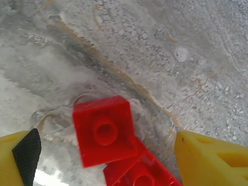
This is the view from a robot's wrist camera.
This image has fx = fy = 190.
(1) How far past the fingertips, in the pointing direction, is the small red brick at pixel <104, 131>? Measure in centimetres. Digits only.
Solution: 1.5
